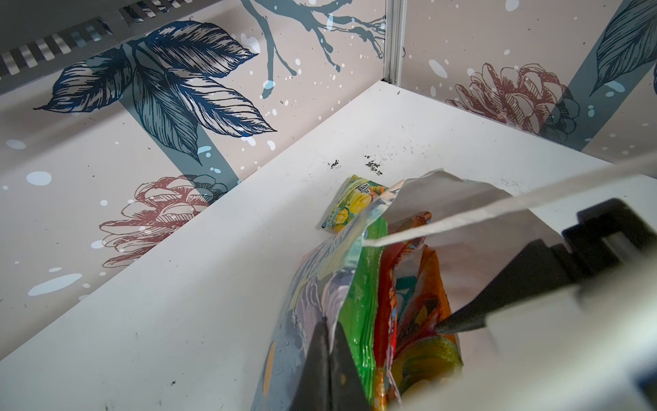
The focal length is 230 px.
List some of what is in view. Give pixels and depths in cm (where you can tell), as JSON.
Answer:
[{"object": "bright green packet", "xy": [369, 284], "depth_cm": 15.8}, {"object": "white handle cord", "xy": [463, 220]}, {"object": "green-yellow packet", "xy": [350, 203], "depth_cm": 43.7}]

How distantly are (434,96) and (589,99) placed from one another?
33.2cm

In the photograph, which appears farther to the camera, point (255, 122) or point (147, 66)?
point (255, 122)

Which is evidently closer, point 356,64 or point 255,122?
point 255,122

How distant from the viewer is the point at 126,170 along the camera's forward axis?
41.5 centimetres

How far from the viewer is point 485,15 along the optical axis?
494 millimetres

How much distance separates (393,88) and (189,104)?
54.7cm

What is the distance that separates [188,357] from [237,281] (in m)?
0.122

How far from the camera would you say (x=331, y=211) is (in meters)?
0.450

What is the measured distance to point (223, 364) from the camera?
1.135ft

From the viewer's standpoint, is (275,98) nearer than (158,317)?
No

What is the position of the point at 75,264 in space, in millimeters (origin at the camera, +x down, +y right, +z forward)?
(110, -467, 427)

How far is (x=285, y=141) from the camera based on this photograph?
0.621 meters

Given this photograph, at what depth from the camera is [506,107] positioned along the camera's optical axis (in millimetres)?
573

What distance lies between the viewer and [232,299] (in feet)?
1.314

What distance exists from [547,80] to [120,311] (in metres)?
0.942

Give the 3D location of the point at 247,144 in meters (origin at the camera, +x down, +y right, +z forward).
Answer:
(-0.126, -0.190, 0.552)

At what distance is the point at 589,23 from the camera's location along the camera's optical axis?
396mm
